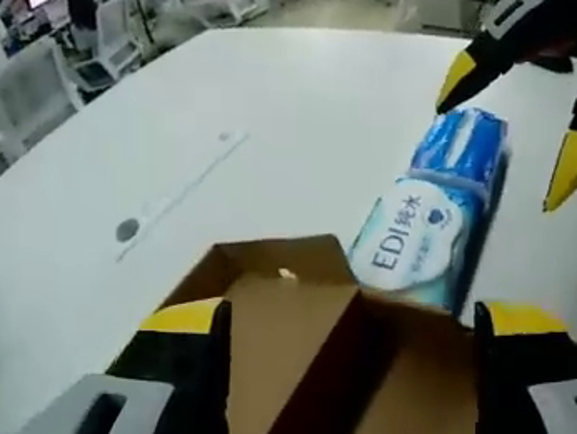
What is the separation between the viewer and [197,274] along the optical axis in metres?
0.32

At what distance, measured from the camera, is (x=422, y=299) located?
0.784 feet

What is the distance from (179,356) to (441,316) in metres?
0.17

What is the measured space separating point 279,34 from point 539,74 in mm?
664

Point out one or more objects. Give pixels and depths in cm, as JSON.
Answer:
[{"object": "cardboard box", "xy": [331, 403], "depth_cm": 22.1}]

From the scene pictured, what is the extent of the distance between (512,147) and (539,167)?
1.95 inches

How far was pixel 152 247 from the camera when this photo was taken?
41.9 centimetres

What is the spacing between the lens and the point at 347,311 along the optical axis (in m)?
0.22

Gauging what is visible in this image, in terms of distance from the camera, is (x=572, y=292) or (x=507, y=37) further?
(x=572, y=292)

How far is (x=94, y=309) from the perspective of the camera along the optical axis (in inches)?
14.53

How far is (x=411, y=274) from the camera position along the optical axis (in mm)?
246

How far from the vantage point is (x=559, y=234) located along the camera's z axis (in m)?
0.29

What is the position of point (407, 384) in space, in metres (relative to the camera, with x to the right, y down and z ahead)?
(0.086, 0.135, 0.246)

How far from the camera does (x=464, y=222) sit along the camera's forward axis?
0.26 m

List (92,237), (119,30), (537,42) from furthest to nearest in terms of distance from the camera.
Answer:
(119,30) > (92,237) > (537,42)

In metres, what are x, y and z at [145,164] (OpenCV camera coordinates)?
(-0.239, -0.078, 0.551)

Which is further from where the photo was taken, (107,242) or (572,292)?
(107,242)

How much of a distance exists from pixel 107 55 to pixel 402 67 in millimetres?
2428
